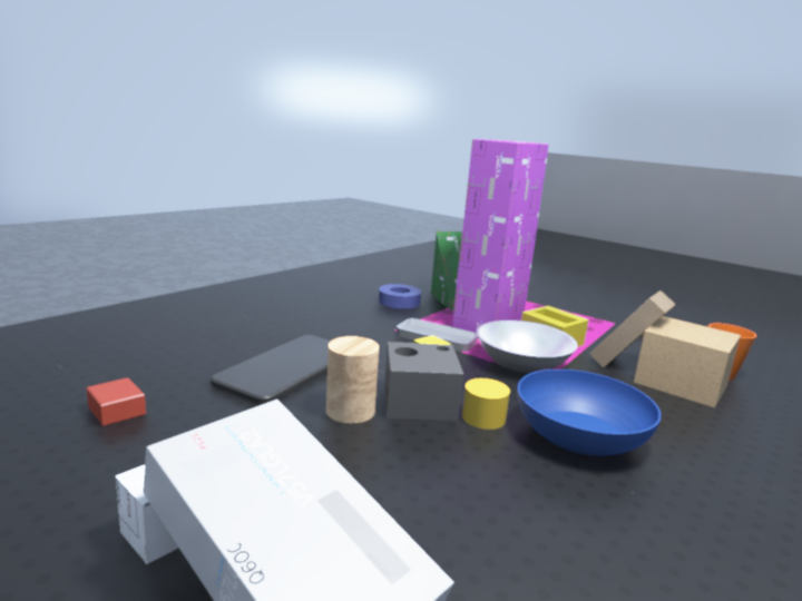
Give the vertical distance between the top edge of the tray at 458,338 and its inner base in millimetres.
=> 8 mm
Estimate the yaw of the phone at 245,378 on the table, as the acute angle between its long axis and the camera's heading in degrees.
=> 28 deg
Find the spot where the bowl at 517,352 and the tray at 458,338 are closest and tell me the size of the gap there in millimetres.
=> 20 mm
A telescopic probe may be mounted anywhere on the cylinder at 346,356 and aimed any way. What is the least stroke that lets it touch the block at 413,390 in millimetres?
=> 11 mm
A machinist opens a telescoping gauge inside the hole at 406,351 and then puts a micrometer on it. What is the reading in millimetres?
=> 24 mm
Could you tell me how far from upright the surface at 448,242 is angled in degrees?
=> 40 deg
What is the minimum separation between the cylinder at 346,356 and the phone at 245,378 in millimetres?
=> 45 mm
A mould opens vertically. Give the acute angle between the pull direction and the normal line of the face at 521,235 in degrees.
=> 90 deg
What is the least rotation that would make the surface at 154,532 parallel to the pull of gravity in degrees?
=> 0 deg
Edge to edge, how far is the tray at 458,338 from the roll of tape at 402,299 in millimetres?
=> 75 mm
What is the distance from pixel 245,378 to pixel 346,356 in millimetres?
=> 133 mm
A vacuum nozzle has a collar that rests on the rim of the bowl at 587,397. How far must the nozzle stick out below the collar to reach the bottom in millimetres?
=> 34 mm
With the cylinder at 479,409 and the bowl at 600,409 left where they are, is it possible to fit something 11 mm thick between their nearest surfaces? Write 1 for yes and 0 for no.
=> 0
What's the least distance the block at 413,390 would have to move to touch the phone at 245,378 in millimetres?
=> 65 mm
